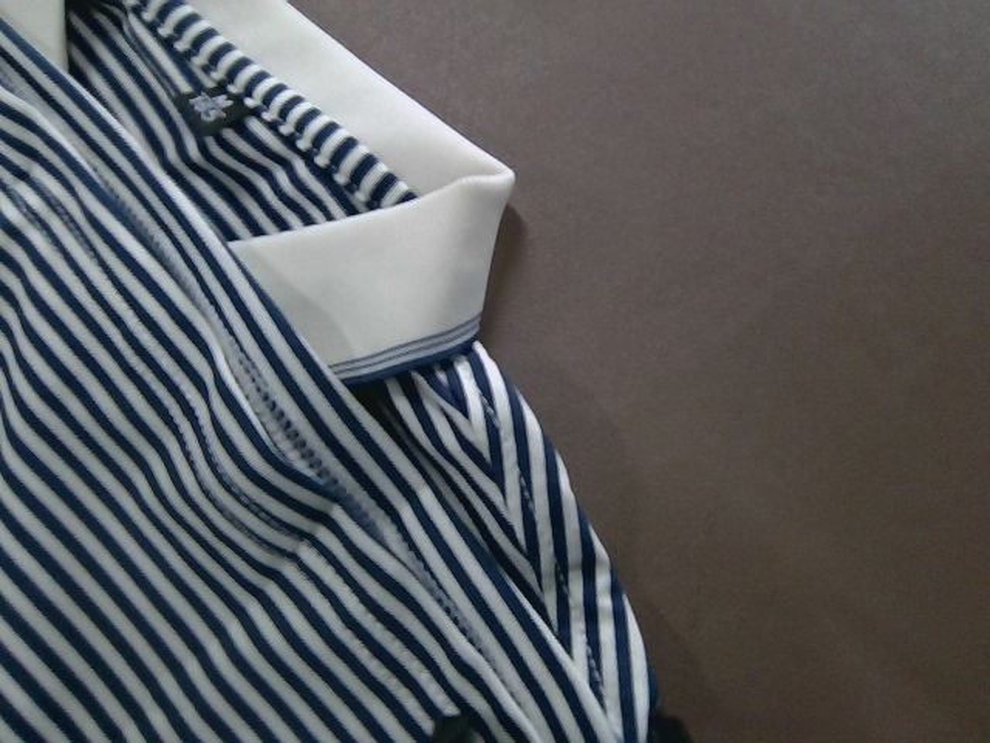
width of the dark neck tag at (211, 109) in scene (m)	0.014
